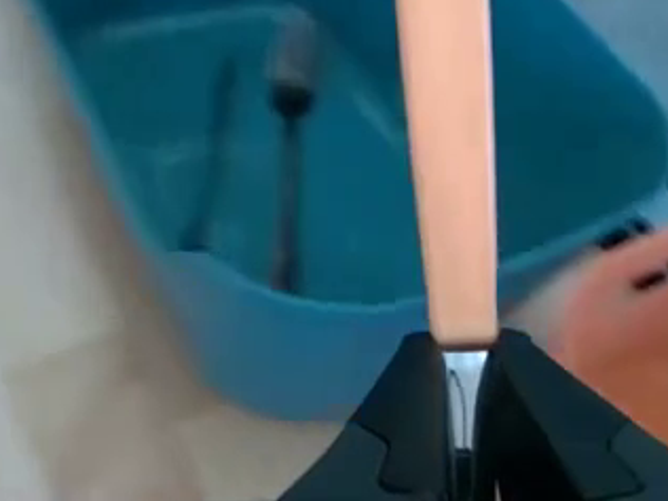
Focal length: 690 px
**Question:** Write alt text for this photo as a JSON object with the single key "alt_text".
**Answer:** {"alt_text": "Dark gripper fingers holding a utensil with a peach-colored handle in front of a blue bin with dark utensils inside."}

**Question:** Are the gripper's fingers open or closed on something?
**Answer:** The gripper is closed on something.

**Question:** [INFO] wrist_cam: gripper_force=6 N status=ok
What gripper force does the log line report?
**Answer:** The log line reports a gripper force of 6 N.

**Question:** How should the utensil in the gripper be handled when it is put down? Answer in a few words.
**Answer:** Lower it gently before releasing.

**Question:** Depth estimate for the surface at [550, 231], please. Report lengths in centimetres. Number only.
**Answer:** 30

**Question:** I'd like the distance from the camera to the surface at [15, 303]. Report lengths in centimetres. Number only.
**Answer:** 28

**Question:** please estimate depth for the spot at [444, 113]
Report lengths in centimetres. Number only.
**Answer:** 9

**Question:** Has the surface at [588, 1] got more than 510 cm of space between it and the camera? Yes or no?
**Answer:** No

